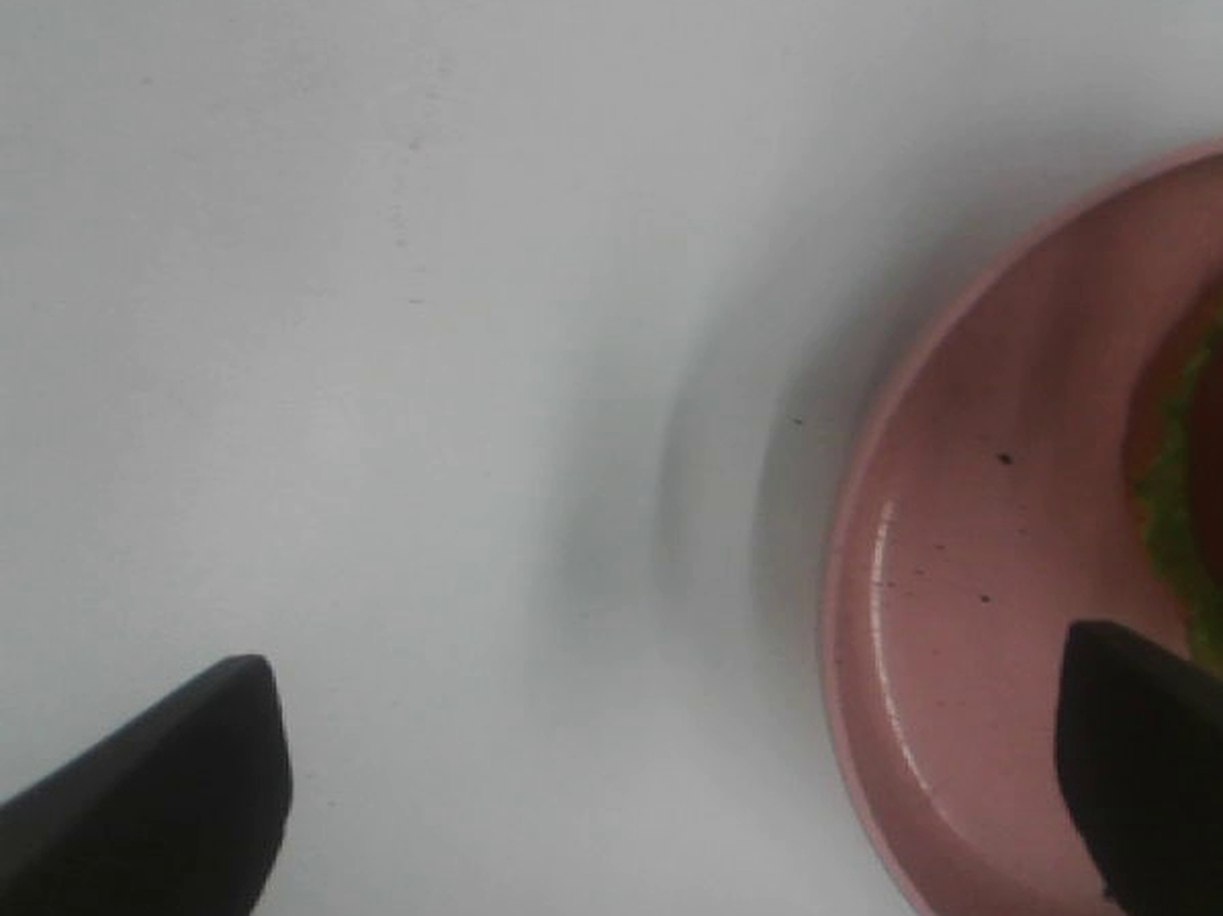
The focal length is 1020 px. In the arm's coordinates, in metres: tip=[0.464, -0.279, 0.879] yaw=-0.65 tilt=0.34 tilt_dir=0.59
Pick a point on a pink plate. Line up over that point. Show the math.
Pink plate: at (984, 526)
Where the gripper would land: (591, 565)
Gap right in the picture ≈ 0.086 m
Gap up in the picture ≈ 0.009 m
Picture right, in the arm's axes = (cos(yaw), sin(yaw)) = (cos(-0.65), sin(-0.65)) = (0.796, -0.605)
Picture up, in the arm's axes = (-sin(yaw), cos(yaw)) = (0.605, 0.796)
Move = gap right · picture right + gap up · picture up = 0.086 · (0.796, -0.605) + 0.009 · (0.605, 0.796) = (0.074, -0.045) m
Goal = tip + move = (0.464, -0.279) + (0.074, -0.045) = (0.538, -0.324) m
Distance to move = √(0.074² + (-0.045)²) = 0.087 m
Already lined up (within 0.02 m)? 0.087 ≥ 0.02, so no
